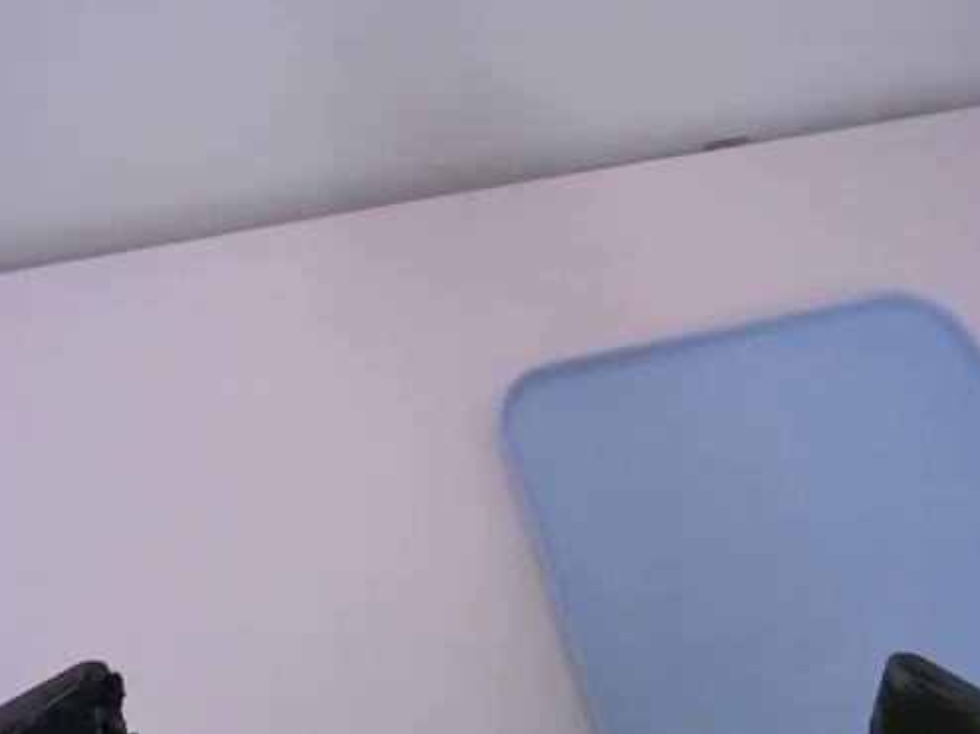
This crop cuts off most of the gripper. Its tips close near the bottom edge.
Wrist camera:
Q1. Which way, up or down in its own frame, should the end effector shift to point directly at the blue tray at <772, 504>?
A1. down

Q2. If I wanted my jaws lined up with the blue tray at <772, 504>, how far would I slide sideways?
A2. 133 millimeters right

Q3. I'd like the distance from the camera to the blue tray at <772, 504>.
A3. roughly 377 millimeters

